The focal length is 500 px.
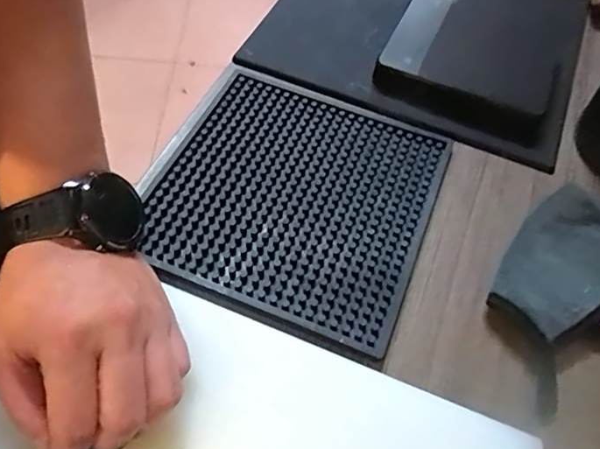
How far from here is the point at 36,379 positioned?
25.5 centimetres

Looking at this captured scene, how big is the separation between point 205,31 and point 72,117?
194.9 cm

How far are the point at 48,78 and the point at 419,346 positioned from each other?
0.861 feet

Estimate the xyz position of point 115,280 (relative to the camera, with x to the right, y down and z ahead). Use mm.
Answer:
(-95, 29, 263)

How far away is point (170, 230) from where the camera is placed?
1.183 ft

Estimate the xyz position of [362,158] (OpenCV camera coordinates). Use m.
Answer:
(0.049, -0.052, 0.399)

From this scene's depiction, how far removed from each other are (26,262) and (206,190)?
14.4cm

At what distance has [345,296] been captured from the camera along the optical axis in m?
0.337

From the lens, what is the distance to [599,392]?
1.034 feet

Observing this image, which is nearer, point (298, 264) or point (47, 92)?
point (47, 92)

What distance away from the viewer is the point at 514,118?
40.6 cm

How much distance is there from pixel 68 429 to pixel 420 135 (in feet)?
1.054

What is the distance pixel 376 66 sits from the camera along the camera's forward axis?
439 mm

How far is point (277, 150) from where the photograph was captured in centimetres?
40.3

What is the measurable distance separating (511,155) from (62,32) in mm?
338

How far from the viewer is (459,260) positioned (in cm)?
35.7

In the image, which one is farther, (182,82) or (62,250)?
(182,82)

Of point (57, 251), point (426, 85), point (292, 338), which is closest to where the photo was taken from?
point (57, 251)

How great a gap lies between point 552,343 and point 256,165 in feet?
0.791

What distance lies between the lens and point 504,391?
31.3cm

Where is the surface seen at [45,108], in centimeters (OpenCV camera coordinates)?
(-13.2, -6.0, 26.5)

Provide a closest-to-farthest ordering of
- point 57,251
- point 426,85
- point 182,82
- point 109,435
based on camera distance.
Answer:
point 109,435 → point 57,251 → point 426,85 → point 182,82

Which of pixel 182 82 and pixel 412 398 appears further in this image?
pixel 182 82
